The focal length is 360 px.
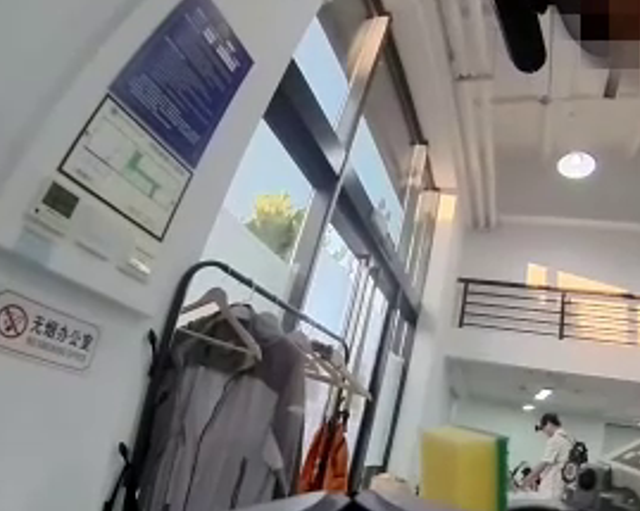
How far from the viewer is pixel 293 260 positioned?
211.3cm

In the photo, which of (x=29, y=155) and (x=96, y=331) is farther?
(x=96, y=331)

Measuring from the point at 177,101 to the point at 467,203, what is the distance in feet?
15.820

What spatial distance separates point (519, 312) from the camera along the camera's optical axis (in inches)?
169.53

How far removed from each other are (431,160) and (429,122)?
587 mm

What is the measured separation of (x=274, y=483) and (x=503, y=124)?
5.123 metres

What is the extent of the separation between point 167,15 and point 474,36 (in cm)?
342.4

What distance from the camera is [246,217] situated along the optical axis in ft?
5.807

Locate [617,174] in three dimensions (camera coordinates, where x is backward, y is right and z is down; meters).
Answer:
(-4.137, 4.173, -1.288)

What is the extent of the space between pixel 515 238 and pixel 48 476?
548.6 centimetres

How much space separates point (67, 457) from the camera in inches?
26.10

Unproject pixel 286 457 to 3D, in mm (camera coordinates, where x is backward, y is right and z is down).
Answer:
(-891, -100, 556)

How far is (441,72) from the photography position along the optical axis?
3.509m

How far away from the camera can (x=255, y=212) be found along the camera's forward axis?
1.840m

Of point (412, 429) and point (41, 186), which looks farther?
point (412, 429)

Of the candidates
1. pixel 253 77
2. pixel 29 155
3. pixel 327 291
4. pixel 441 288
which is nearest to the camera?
pixel 29 155

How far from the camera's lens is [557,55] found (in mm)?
3291

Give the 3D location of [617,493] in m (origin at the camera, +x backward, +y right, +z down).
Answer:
(-0.175, 0.217, 0.169)

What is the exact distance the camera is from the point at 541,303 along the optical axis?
4.247 m

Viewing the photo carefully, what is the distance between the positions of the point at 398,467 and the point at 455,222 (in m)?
3.214

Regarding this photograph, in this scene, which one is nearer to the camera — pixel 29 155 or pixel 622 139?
pixel 29 155

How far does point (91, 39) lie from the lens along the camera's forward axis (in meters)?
0.715

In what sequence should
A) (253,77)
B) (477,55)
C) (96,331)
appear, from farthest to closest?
1. (477,55)
2. (253,77)
3. (96,331)
